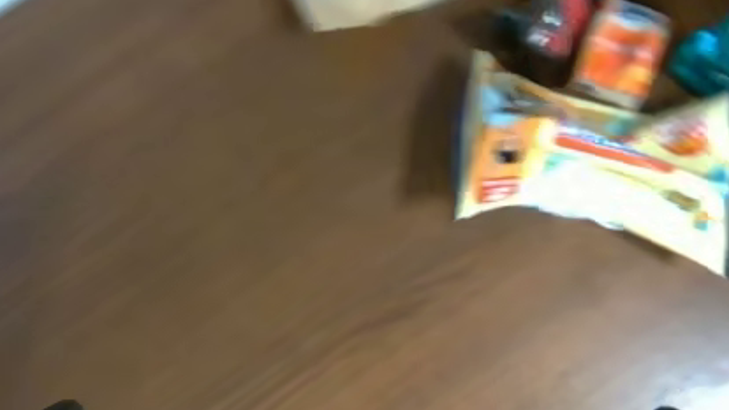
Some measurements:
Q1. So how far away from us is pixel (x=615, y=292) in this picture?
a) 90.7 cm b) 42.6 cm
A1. b

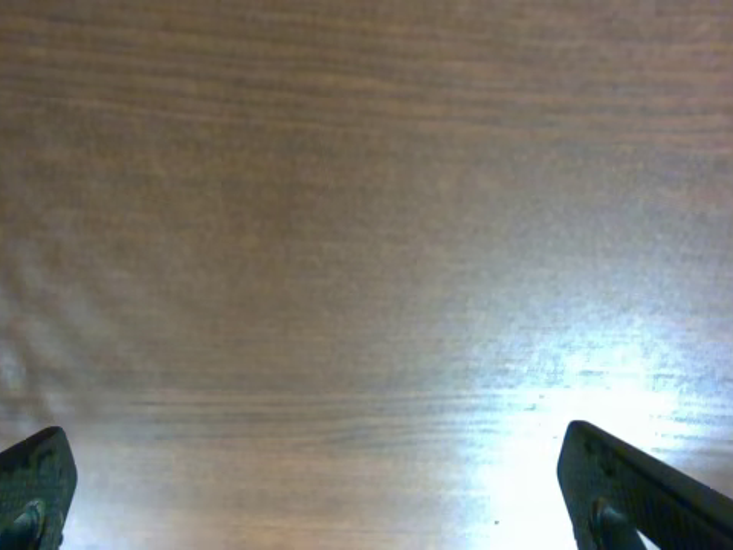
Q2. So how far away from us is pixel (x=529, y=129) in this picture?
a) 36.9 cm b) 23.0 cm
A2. b

